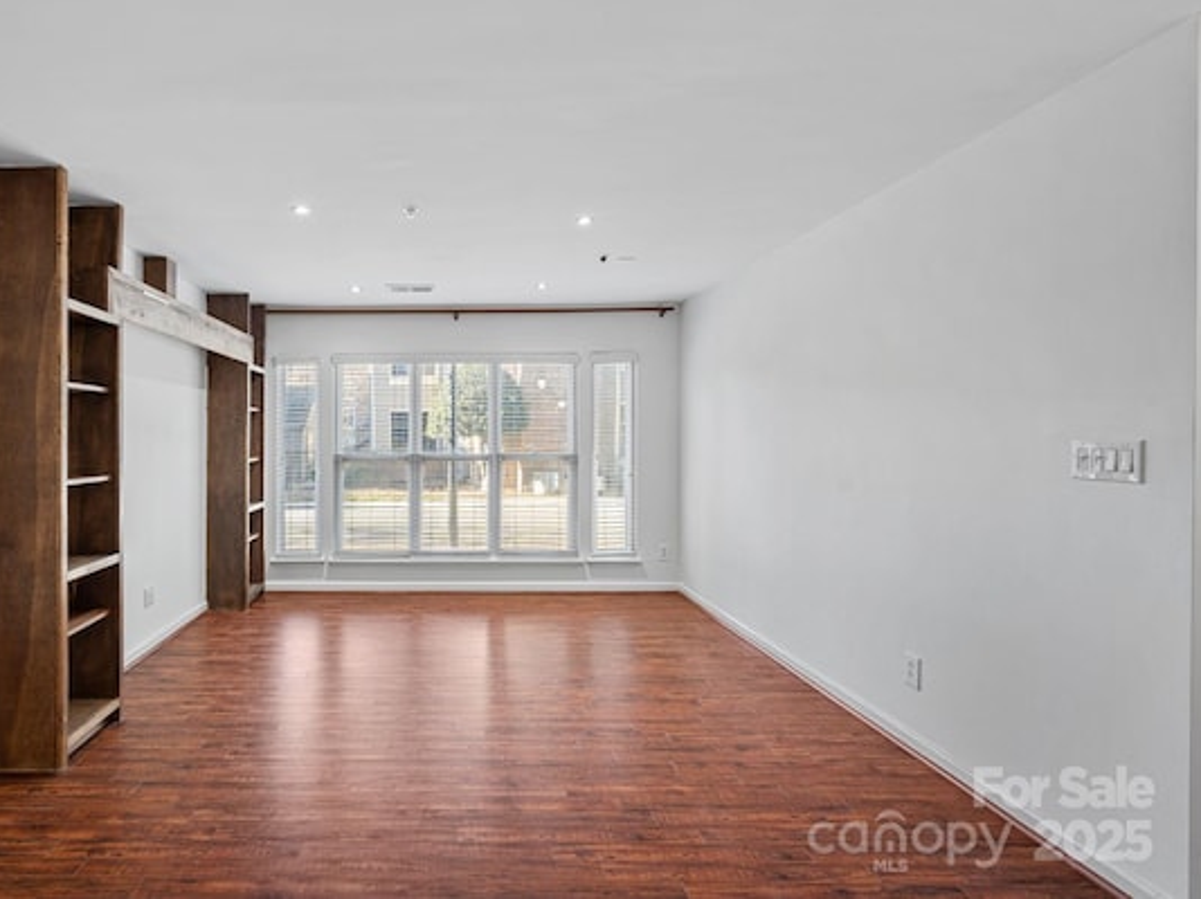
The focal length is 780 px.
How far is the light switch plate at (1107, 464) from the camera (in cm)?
240.0
